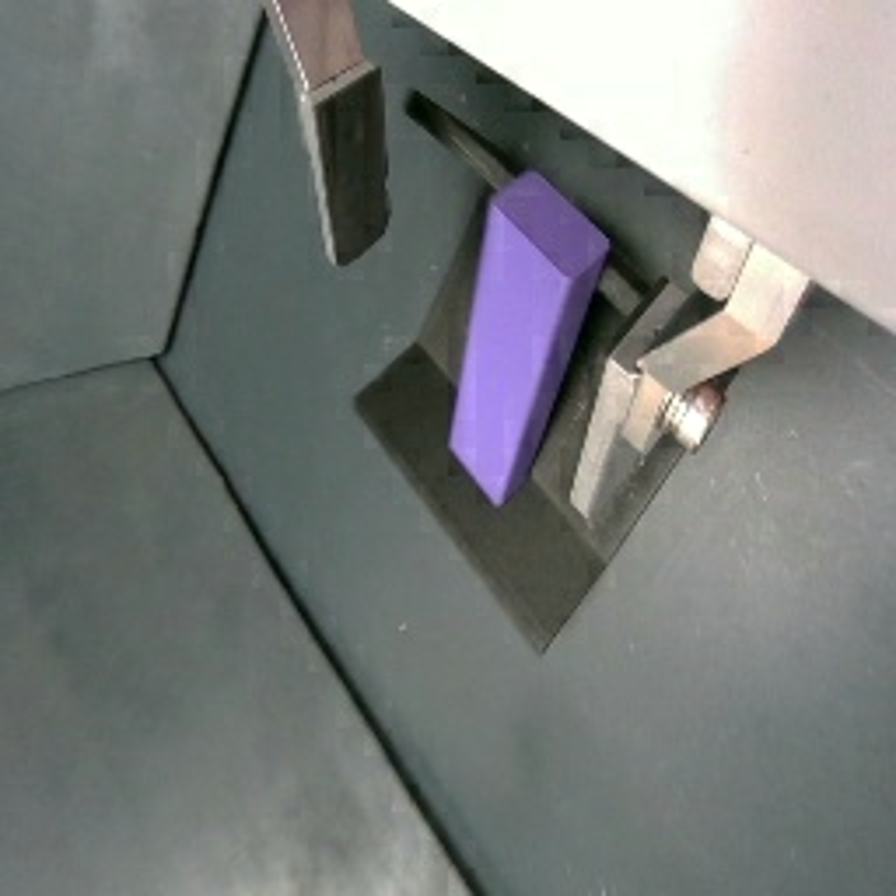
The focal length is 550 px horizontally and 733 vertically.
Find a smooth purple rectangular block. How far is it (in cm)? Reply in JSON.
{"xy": [544, 264], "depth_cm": 15.6}
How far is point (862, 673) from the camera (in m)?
0.190
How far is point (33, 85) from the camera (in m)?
0.315
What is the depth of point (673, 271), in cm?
21.2
